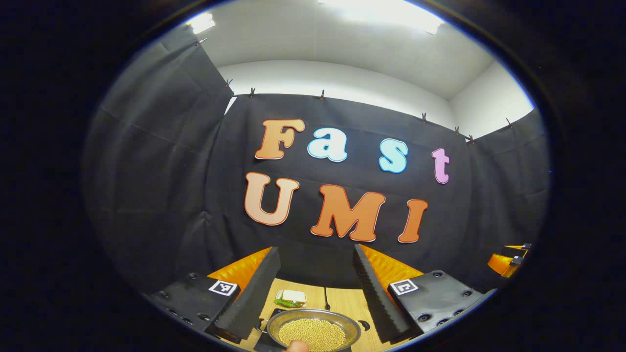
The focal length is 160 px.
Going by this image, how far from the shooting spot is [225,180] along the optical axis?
34.68 inches

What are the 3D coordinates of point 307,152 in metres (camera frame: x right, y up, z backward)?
(-0.023, 0.155, -0.865)

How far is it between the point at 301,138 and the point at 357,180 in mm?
424

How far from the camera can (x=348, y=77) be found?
1.72 meters

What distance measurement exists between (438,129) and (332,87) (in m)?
1.42

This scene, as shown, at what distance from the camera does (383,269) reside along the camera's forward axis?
0.09 meters

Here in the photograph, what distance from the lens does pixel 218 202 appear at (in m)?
0.83

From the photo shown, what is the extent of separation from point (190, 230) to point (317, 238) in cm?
74.2

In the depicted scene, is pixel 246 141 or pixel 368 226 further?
pixel 246 141

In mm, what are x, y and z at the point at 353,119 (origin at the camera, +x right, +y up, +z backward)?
(261, 409, -904)

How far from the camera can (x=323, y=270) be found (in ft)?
2.47

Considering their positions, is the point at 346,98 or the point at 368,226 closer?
the point at 368,226

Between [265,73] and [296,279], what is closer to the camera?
[296,279]

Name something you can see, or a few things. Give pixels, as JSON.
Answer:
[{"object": "side handle", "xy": [364, 324]}, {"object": "pot", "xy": [313, 330]}, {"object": "sandwich", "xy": [291, 298]}, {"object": "table", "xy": [342, 302]}]

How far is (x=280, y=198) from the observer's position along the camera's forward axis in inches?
32.33

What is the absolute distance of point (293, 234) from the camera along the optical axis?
0.79m

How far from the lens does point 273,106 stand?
980 mm

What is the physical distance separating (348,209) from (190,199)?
2.950 feet
